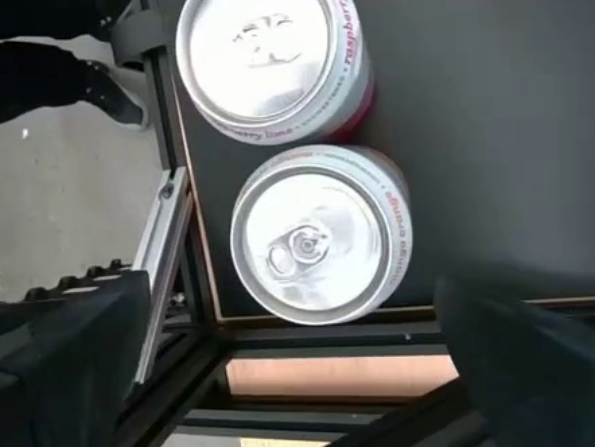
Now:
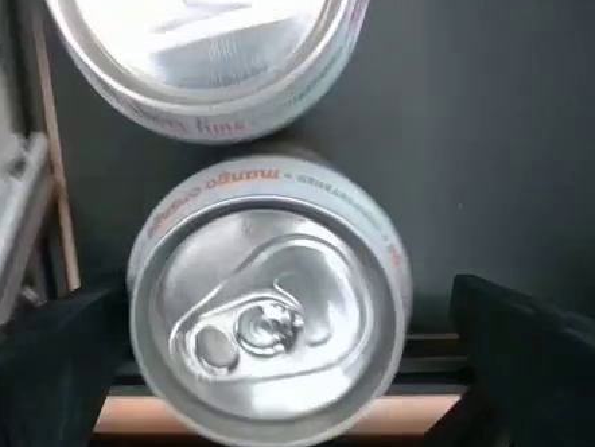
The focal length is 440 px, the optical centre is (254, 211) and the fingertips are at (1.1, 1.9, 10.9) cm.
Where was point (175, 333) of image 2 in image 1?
[257, 253]
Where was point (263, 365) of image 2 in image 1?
[310, 270]
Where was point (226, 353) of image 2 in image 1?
[288, 264]
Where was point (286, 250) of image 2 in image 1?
[318, 197]
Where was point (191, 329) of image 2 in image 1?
[265, 250]
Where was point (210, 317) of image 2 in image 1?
[275, 241]
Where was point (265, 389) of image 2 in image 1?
[315, 287]
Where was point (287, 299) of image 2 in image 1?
[320, 226]
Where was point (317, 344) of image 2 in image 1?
[343, 254]
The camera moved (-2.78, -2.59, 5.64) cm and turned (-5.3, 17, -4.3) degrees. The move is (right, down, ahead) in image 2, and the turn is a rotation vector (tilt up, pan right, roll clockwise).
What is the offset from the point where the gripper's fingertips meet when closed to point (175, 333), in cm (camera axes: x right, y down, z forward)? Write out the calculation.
Match in image 1: (257, 253)
Lens distortion: small
With the camera's turn undone = (257, 253) rotated by (5.3, -17, 4.3) degrees = (121, 208)
Parallax in y = 208 - 333 = -125 px
Pixels from centre = 208 - 211 = -3 px
Depth = (focal length * move down - pixels from centre * move ahead) / parallax = (440 * (-2.59) - (-3) * 5.64) / (-125) = (-1139.6 - (-16.92)) / (-125) = -1122.68 / (-125) = 9.0 cm
Right of the camera = (x - centre x) * depth / focal length = (175 - 254) * 9.0 / 440 = -1.6 cm
Down from the camera = (y - centre y) * depth / focal length = (333 - 211) * 9.0 / 440 = 2.5 cm
Offset = (right, down, depth) - fingertips = (-1.6, 2.5, 9.0) - (1.1, 1.9, 10.9) = (-2.7, 0.6, -1.9) cm
Between the fingers? maybe
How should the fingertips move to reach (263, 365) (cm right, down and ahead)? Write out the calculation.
Match in image 1: (310, 270)
Lens distortion: small
With the camera's turn undone = (310, 270) rotated by (5.3, -17, 4.3) degrees = (175, 228)
Parallax in y = 228 - 365 = -137 px
Pixels from centre = 228 - 211 = 17 px
Depth = (focal length * move down - pixels from centre * move ahead) / parallax = (440 * (-2.59) - 17 * 5.64) / (-137) = (-1139.6 - 95.88) / (-137) = -1235.48 / (-137) = 9.0 cm
Right of the camera = (x - centre x) * depth / focal length = (263 - 254) * 9.0 / 440 = 0.2 cm
Down from the camera = (y - centre y) * depth / focal length = (365 - 211) * 9.0 / 440 = 3.1 cm
Offset = (right, down, depth) - fingertips = (0.2, 3.1, 9.0) - (1.1, 1.9, 10.9) = (-0.9, 1.2, -1.9) cm
Between the fingers? yes
